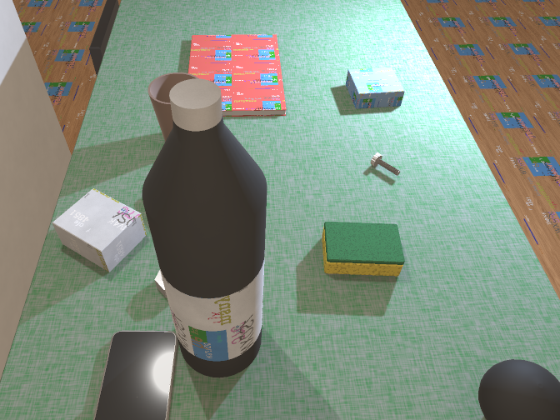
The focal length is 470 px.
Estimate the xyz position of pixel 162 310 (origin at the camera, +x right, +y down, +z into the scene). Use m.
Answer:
(-0.132, 0.113, 0.524)

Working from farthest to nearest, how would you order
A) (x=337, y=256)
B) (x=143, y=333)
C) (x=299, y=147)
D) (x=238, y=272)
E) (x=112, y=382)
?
(x=299, y=147), (x=337, y=256), (x=143, y=333), (x=112, y=382), (x=238, y=272)

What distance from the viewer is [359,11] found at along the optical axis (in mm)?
1013

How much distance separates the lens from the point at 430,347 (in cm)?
51.2

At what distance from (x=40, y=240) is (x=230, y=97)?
0.701 meters

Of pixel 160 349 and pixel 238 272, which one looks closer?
pixel 238 272

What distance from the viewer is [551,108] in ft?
7.594

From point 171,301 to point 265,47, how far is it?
621mm

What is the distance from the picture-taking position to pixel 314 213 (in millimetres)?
629

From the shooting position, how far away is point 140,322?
513 millimetres

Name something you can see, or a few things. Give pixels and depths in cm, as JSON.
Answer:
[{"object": "bolt", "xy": [382, 163], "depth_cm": 68.2}, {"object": "bottle", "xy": [208, 232], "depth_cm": 30.3}, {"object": "box", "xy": [374, 87], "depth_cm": 77.4}]

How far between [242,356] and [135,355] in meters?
0.114

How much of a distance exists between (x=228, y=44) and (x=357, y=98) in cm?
27.8

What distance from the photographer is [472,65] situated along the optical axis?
2.544 m

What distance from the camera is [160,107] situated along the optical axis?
2.076 feet

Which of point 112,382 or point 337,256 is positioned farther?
point 337,256

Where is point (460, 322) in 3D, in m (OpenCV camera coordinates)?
(0.199, 0.125, 0.533)

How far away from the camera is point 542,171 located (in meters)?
2.020
